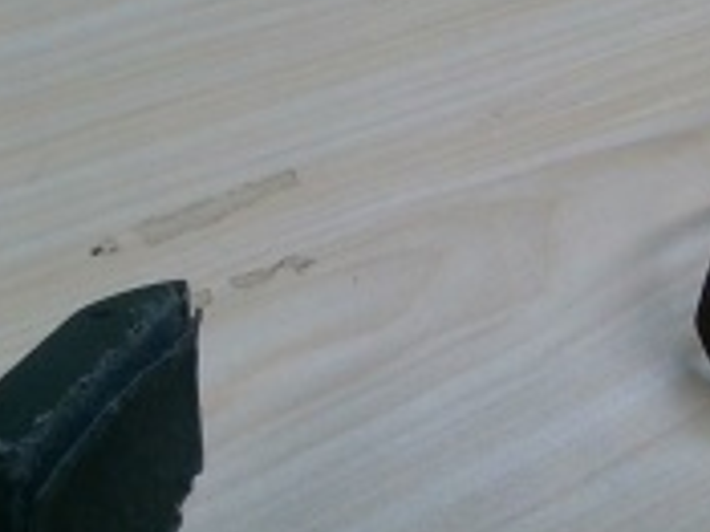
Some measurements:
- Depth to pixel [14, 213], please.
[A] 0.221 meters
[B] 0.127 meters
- [A] 0.221 meters
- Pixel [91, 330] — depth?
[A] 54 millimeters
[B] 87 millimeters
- [B] 87 millimeters
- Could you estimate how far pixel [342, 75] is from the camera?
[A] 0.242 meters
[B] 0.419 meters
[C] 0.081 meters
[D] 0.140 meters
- [A] 0.242 meters
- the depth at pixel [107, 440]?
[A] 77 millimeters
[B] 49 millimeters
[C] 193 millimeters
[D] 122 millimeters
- [A] 77 millimeters
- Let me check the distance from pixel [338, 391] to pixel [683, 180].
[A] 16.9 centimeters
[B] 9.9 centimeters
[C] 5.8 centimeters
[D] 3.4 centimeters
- [B] 9.9 centimeters
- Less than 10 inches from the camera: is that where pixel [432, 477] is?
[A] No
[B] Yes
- [B] Yes
